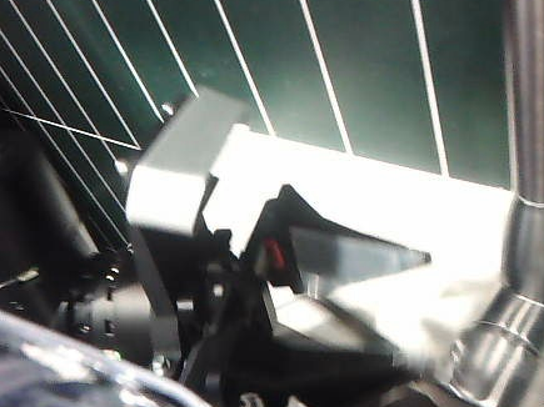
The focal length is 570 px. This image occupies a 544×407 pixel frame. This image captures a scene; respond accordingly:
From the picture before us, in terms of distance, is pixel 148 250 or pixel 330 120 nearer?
pixel 148 250

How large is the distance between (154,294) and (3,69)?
61.4 cm

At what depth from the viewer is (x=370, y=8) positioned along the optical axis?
31.0 cm

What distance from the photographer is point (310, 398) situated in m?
0.233

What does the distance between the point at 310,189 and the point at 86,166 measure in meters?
0.442

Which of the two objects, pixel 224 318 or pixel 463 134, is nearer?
pixel 224 318

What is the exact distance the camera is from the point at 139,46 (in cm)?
50.1

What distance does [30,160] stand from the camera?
261 mm

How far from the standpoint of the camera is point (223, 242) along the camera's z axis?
27.7 cm

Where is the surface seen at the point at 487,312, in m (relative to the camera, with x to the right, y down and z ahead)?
(0.096, 0.049, 0.247)

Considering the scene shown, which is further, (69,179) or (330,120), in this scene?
(69,179)

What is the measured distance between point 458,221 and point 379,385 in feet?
0.543

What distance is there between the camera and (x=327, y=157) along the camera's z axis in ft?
1.416

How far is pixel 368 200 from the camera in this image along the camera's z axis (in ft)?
1.380

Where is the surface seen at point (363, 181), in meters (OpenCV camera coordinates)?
(0.067, -0.016, 0.415)

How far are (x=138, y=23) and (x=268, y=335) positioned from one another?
1.096ft

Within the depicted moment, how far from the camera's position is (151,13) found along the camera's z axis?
0.454 metres

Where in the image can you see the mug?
(33, 401)
